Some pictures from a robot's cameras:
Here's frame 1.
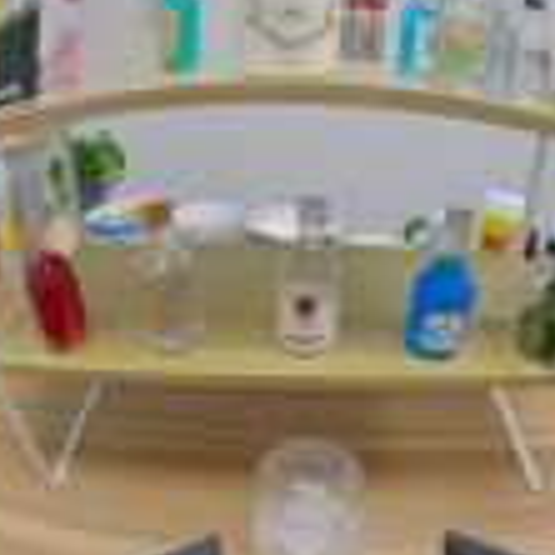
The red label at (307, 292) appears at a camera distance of 25 cm.
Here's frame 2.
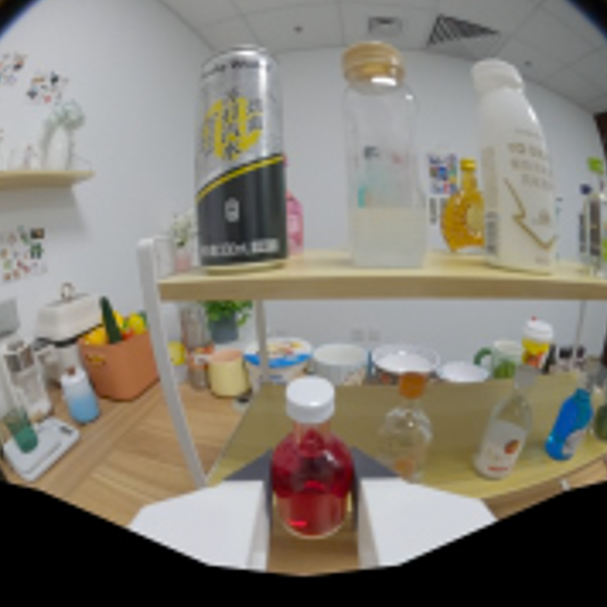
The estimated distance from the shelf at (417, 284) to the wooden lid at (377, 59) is 14 cm.
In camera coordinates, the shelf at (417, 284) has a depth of 13 cm.
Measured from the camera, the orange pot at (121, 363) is 56 cm away.
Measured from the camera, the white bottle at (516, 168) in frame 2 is 12 cm away.
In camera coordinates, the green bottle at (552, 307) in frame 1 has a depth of 25 cm.
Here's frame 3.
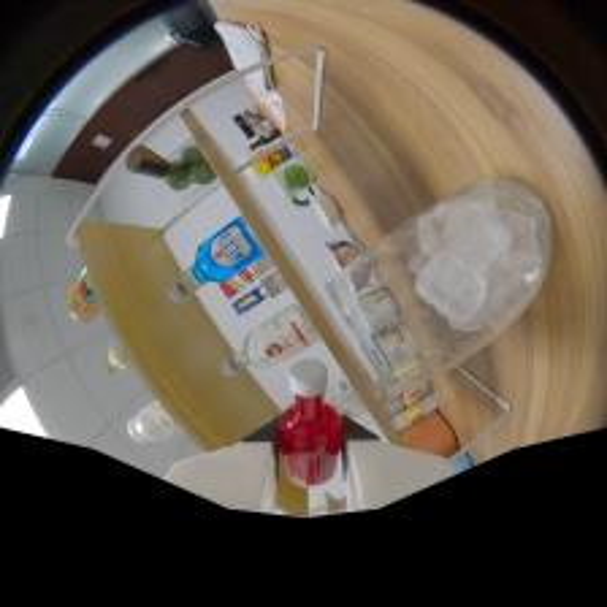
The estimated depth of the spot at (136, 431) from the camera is 22 cm.
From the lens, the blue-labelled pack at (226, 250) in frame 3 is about 17 cm away.
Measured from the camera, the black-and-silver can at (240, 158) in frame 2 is 14 cm away.
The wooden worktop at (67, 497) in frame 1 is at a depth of 34 cm.
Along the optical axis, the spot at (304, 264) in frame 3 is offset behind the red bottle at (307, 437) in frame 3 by 186 cm.
